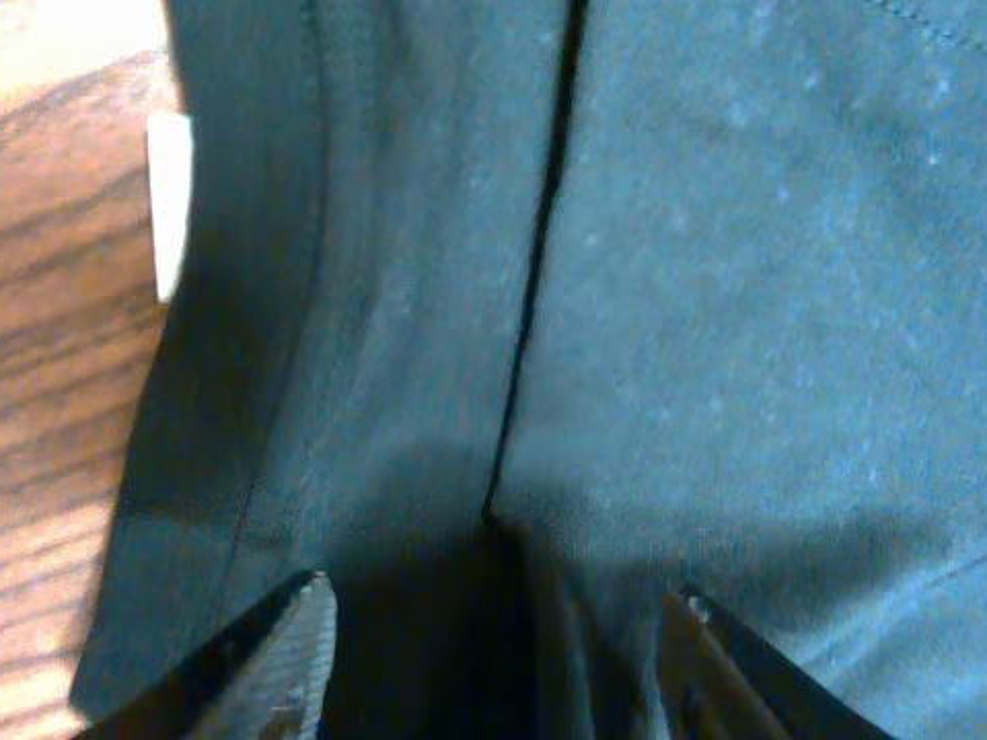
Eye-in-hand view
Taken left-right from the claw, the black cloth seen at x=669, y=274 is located 3 centimeters right.
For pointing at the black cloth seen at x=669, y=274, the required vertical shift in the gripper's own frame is up.
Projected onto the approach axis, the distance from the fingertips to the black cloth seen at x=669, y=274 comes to 5 centimeters.
